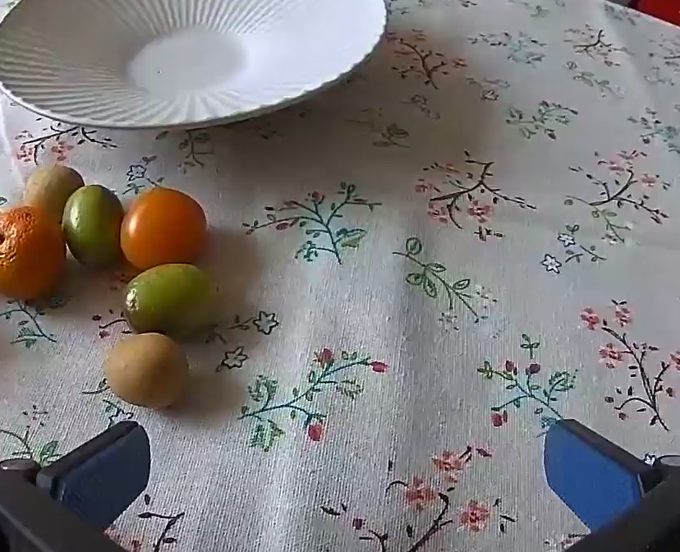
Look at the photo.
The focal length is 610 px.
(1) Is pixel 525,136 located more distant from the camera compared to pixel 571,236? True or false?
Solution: true
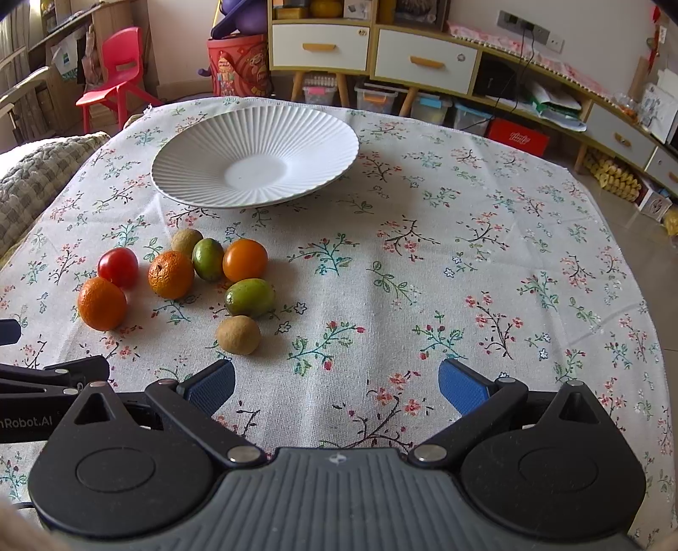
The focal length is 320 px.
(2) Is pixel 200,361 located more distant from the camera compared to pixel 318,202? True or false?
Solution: false
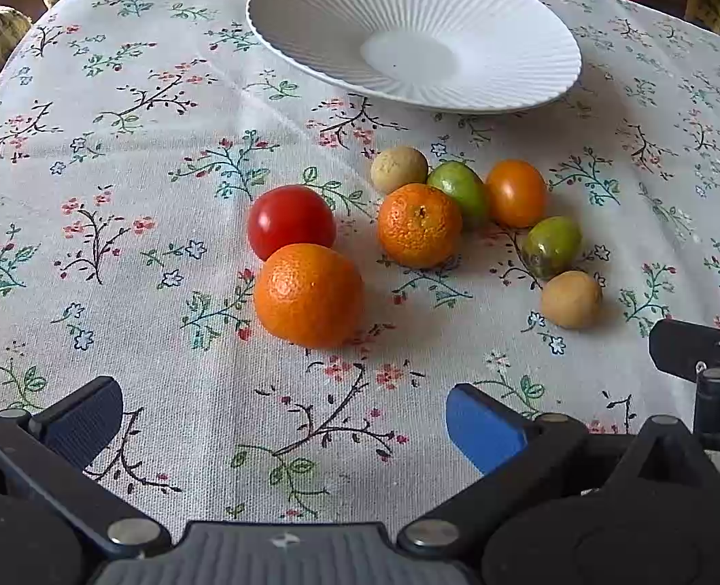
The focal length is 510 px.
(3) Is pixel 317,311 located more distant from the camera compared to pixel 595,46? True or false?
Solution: false
